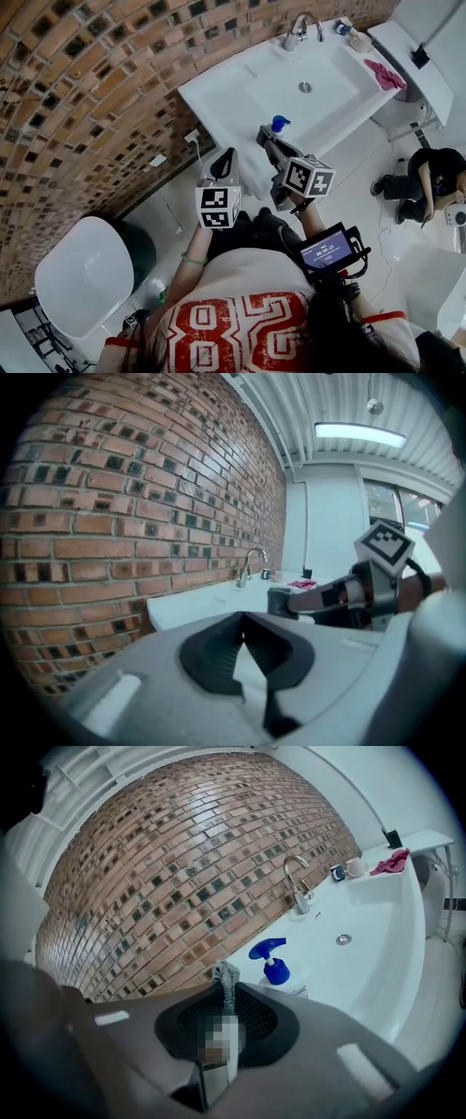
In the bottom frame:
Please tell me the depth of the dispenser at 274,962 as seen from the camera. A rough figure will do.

Maybe 0.13 metres.

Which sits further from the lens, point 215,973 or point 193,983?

That's point 193,983.

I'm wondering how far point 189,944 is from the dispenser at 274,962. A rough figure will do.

~0.41 metres

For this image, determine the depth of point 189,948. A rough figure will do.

Close to 0.47 metres.

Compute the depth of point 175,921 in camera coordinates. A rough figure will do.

Looks like 0.45 metres.

